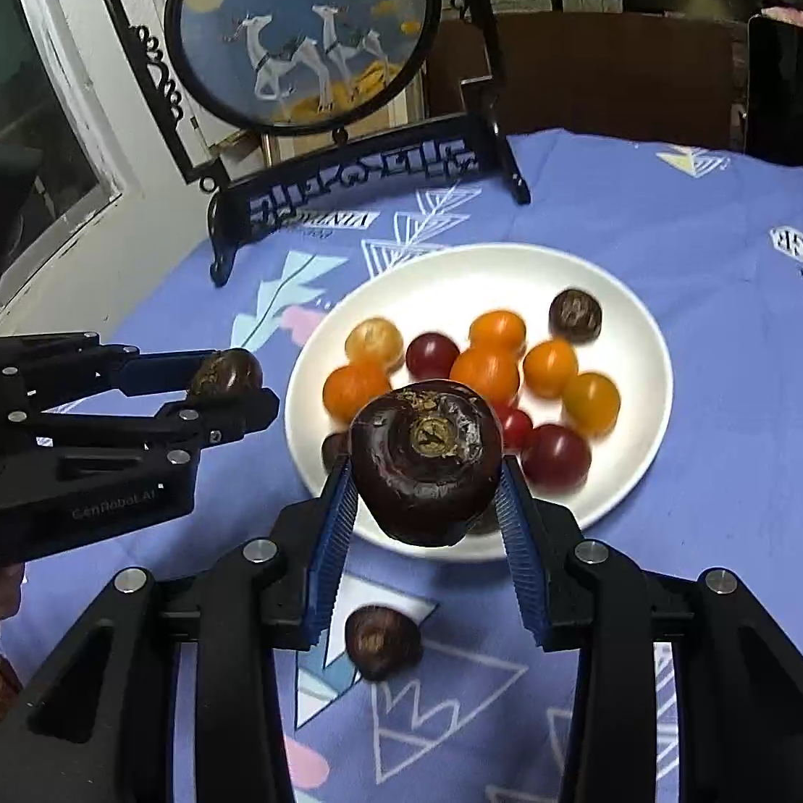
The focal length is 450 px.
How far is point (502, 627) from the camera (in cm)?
20.1
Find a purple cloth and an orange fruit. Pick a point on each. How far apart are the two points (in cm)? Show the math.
Purple cloth: pixel (801, 471), depth: about 20.1 cm
Orange fruit: pixel (552, 363), depth: about 26.7 cm
Gap in the image plane: about 17.3 cm
Depth gap = 26.7 - 20.1 = 6.6 cm
Total distance = sqrt(gap in the image plane^2 + depth gap^2) = sqrt(17.3^2 + 6.6^2) = 18.5 cm
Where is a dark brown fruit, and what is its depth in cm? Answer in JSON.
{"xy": [382, 641], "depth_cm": 19.1}
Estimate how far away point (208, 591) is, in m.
0.062
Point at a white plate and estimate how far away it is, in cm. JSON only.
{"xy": [443, 291], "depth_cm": 36.8}
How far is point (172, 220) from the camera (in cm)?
124.7
